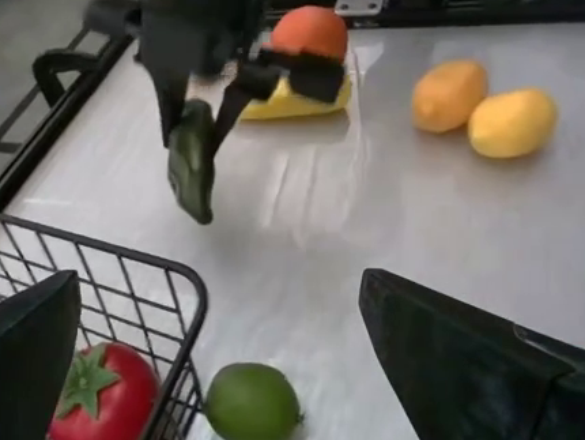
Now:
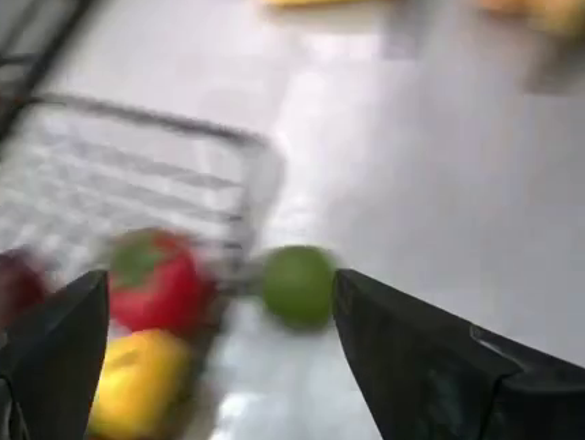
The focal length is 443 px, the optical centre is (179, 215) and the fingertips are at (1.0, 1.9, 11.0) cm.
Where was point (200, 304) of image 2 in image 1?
[152, 428]
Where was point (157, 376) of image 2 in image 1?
out of view
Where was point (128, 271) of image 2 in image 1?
[77, 394]
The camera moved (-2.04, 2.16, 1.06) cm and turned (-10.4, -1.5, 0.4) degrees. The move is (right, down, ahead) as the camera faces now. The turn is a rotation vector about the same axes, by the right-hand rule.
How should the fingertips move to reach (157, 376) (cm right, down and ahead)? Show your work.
In image 1: out of view, so can't triangulate
Depth ≈ 20.8 cm
Right of the camera = (x - centre x) × depth / focal length = (157 - 179) × 20.8 / 443 = -1.0 cm
Down from the camera = (y - centre y) × depth / focal length = (376 - 215) × 20.8 / 443 = 7.6 cm
Offset = (right, down, depth) - fingertips = (-1.0, 7.6, 20.8) - (1.0, 1.9, 11.0) = (-2.0, 5.7, 9.8) cm
Would closing now pinch that exact spot? no
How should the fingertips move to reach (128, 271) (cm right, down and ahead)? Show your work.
In image 1: (77, 394)
Lens distortion: small
Without the rotation = (77, 394) rotated by (10.4, 1.5, -0.4) degrees = (95, 306)
Parallax in y = 306 - 271 = 35 px
Pixels from centre = 306 - 215 = 91 px
Depth = (focal length × move down - pixels from centre × move ahead) / parallax = (443 × 2.16 - 91 × 1.06) / 35 = (956.88 - 96.46) / 35 = 860.42 / 35 = 24.6 cm
Right of the camera = (x - centre x) × depth / focal length = (128 - 179) × 24.6 / 443 = -2.8 cm
Down from the camera = (y - centre y) × depth / focal length = (271 - 215) × 24.6 / 443 = 3.1 cm
Offset = (right, down, depth) - fingertips = (-2.8, 3.1, 24.6) - (1.0, 1.9, 11.0) = (-3.8, 1.2, 13.6) cm
Would closing now pinch that exact spot? no
